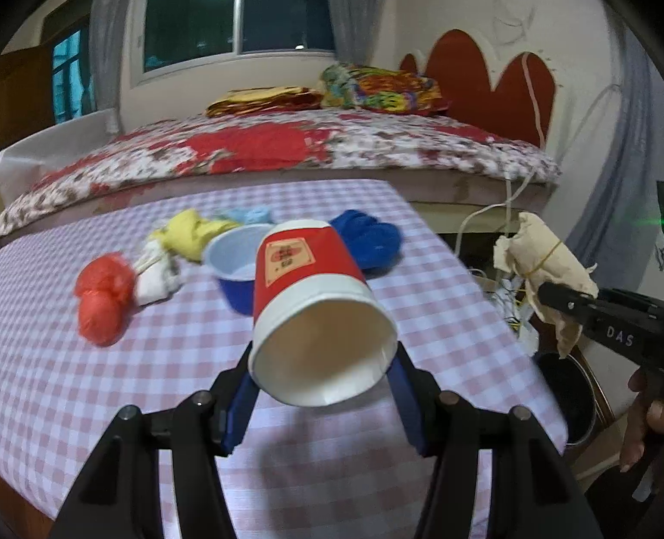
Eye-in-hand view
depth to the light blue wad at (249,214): 32.3cm
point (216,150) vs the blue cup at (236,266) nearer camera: the blue cup at (236,266)
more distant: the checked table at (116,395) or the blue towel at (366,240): the blue towel
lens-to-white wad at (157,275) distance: 23.1cm
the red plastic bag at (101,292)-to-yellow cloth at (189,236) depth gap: 8.1cm
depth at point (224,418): 6.6cm
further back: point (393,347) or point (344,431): point (344,431)
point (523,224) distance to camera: 17.7cm
